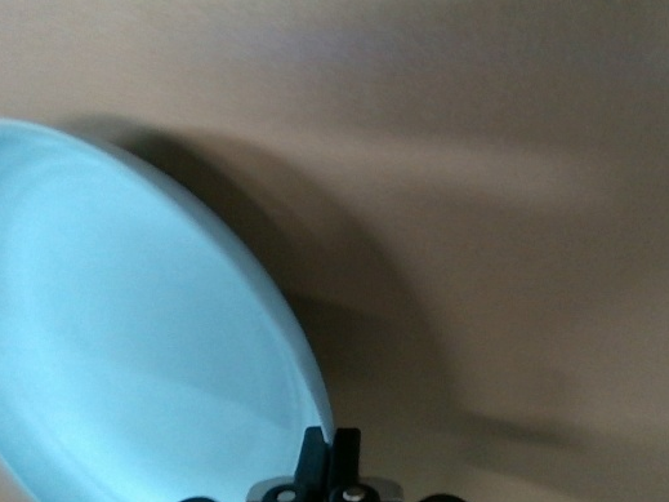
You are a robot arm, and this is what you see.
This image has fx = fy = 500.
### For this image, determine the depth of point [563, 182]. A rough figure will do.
Point [563, 182] sits about 12 cm away.

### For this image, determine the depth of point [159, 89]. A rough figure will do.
Point [159, 89] sits about 17 cm away.

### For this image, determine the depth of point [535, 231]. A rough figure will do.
Point [535, 231] sits about 13 cm away.

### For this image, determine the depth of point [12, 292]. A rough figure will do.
Point [12, 292] sits about 21 cm away.

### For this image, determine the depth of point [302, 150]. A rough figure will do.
Point [302, 150] sits about 15 cm away.

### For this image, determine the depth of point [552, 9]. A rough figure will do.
Point [552, 9] sits about 11 cm away.

